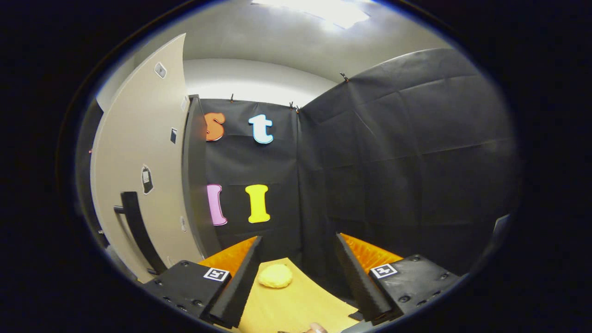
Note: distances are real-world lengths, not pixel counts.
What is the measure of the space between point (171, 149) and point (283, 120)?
1.00m

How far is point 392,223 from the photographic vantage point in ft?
1.80

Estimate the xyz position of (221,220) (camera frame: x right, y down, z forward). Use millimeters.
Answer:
(-496, 373, 826)

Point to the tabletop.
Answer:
(296,300)

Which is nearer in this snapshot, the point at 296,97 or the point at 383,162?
the point at 383,162

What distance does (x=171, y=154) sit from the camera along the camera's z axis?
293mm

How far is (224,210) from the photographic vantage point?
2.798 feet

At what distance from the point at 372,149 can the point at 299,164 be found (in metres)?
0.62

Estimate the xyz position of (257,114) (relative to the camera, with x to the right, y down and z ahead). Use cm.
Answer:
(-31.4, -49.7, 107.6)

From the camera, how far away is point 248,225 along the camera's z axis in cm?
91.4

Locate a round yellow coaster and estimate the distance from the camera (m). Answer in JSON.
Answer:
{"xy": [275, 276], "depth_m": 0.501}

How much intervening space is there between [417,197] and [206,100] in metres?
1.48

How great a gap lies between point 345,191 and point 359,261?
760mm

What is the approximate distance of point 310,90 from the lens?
5.191 feet

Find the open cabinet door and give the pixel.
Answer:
[138,175]

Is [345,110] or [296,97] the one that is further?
[296,97]

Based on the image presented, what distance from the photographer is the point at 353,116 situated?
74.7cm

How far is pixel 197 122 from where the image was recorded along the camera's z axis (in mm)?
437

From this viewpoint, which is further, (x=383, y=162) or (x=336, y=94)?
(x=336, y=94)

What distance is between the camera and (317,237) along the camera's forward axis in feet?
3.25
